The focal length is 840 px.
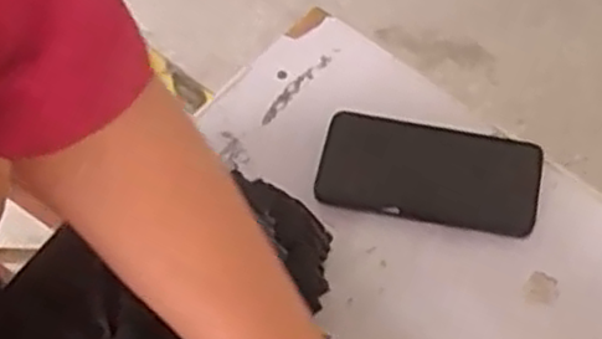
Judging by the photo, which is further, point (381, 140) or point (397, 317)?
point (381, 140)

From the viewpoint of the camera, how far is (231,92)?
69.9cm

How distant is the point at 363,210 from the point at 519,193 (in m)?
0.118

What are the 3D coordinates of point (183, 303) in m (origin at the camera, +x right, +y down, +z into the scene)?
(-0.056, 0.066, 0.426)

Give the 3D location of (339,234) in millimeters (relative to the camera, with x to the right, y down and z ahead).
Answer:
(29, 47, 619)

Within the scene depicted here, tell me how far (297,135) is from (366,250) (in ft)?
0.371

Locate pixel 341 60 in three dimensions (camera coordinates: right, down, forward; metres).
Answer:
(0.035, -0.090, 0.703)

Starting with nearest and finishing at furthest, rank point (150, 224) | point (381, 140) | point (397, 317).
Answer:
point (150, 224)
point (397, 317)
point (381, 140)

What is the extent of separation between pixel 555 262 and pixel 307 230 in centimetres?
18.1

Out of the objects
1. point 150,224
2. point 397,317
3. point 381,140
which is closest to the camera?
point 150,224

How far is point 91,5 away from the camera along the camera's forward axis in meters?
0.394

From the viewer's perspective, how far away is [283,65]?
2.325 ft

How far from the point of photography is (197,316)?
42.5 centimetres

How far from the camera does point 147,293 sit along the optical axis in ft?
1.429

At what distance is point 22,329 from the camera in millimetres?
541

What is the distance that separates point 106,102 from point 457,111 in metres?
0.330

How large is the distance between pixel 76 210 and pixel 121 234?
0.076ft

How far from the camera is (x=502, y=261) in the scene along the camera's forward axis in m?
0.601

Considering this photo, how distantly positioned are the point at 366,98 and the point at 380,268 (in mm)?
143

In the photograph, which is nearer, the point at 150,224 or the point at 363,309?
the point at 150,224

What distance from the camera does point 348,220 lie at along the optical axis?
624 millimetres

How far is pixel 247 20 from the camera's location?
1746mm
